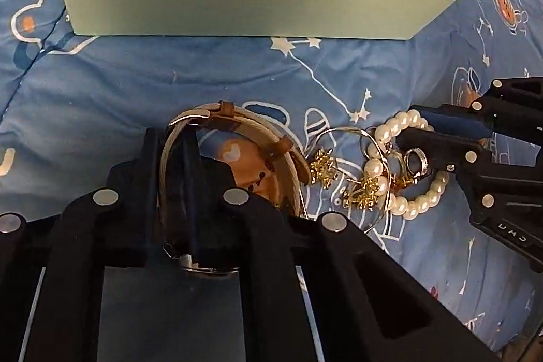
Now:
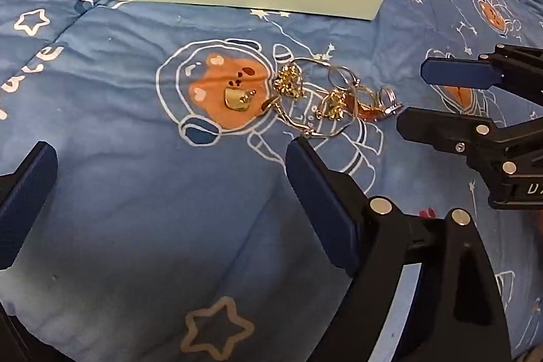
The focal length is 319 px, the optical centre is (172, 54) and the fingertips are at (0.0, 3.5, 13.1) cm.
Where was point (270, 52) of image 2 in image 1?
[301, 124]
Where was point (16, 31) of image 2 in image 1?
out of view
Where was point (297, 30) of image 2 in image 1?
[329, 69]
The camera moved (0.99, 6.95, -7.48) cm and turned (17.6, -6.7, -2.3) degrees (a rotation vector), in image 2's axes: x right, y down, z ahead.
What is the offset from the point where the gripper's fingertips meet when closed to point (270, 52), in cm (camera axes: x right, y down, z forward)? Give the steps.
Same point in image 1: (301, 124)
Lens distortion: noticeable, but triangulation still works here
With the camera's turn undone = (301, 124) rotated by (-17.6, 6.7, 2.3) degrees = (363, 254)
Shift in y = 254 - 52 = 202 px
Pixels from centre = 254 - 54 = 200 px
Depth = (focal length * move down - pixels from centre * move ahead) / shift = (319 * 6.95 - 200 * (-7.48)) / 202 = (2217.05 - (-1496)) / 202 = 3713.05 / 202 = 18.4 cm
Right of the camera ~ 5.9 cm
Down from the camera ~ -0.1 cm
Offset = (right, down, depth) - fingertips = (5.9, -0.1, 18.4) - (0.0, 3.5, 13.1) = (5.9, -3.6, 5.3) cm
Would the fingertips close on that exact spot? no
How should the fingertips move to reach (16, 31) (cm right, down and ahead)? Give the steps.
Same point in image 1: out of view, so can't triangulate
Depth by eye ~ 17.6 cm
Right of the camera ~ -9.4 cm
Down from the camera ~ -1.4 cm
Offset = (right, down, depth) - fingertips = (-9.4, -1.4, 17.6) - (0.0, 3.5, 13.1) = (-9.4, -4.9, 4.5) cm
Would the fingertips close on that exact spot? no
